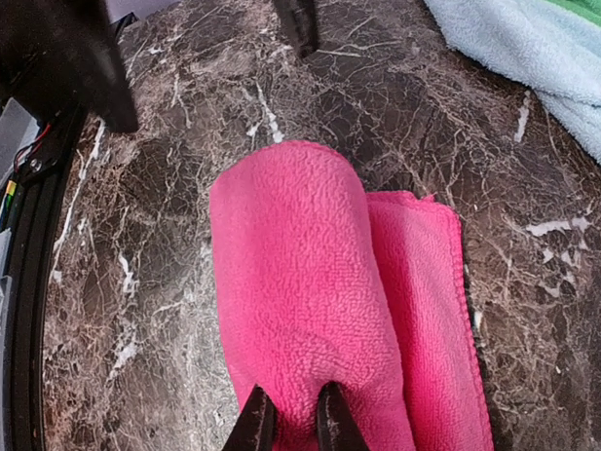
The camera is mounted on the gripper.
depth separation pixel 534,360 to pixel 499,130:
5.1 centimetres
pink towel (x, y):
300,284
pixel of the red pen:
Red pen not found
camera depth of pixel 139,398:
14.2 centimetres
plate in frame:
No
